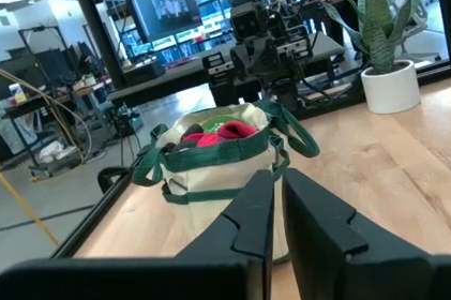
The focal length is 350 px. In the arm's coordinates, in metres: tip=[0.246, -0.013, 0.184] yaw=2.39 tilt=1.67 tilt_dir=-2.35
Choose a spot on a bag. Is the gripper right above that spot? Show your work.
Bag: at (206, 174)
Going straight down, the gripper lands: below the picture
Gap right in the picture ≈ -0.064 m
Gap up in the picture ≈ 0.196 m
Picture right, in the arm's axes = (cos(yaw), sin(yaw)) = (cos(2.39), sin(2.39)) = (-0.731, 0.683)
Picture up, in the arm's axes = (-sin(yaw), cos(yaw)) = (-0.683, -0.731)
Move = gap right × picture right + gap up × picture up = -0.064 × (-0.731, 0.683) + 0.196 × (-0.683, -0.731) = (-0.087, -0.187) m
Target = tip + move = (0.246, -0.013) + (-0.087, -0.187) = (0.159, -0.200) m
Length of the move = √((-0.087)² + (-0.187)²) = 0.206 m
Lined up (within 0.02 m)? 0.206 ≥ 0.02, so no
